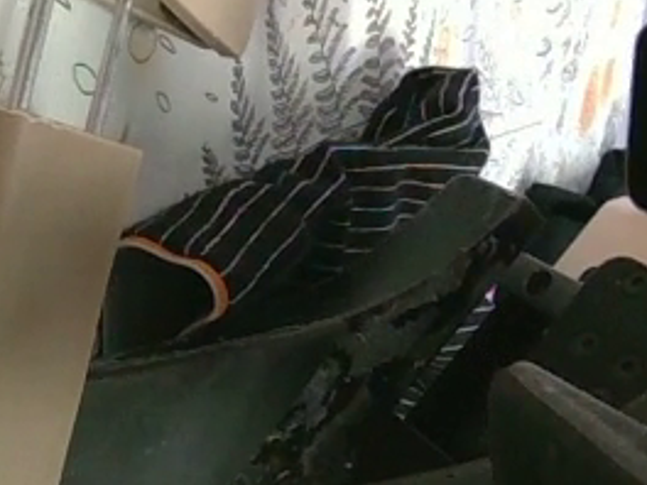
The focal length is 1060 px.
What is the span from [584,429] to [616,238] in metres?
0.124

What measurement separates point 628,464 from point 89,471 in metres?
0.104

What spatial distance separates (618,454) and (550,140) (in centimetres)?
42.9

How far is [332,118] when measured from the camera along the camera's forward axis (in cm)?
28.4

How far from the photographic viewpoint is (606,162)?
651 mm

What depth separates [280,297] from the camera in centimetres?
20.7

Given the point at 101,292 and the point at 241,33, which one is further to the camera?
the point at 241,33

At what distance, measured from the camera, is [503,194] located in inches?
8.85

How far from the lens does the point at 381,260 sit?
217mm

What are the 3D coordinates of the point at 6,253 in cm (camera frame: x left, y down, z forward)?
(4.6, 0.2, 14.8)

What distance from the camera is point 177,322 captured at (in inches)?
8.03

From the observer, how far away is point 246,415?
195mm

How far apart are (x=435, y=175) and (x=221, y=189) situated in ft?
0.219

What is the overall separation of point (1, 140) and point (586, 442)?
8.6cm

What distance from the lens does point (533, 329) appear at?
22.7 cm

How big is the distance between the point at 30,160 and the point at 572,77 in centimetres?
43.1

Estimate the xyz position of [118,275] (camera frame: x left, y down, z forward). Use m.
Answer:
(0.039, 0.006, 0.196)

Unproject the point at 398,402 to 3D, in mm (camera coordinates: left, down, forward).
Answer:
(-14, 32, 213)

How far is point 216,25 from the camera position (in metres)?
0.186
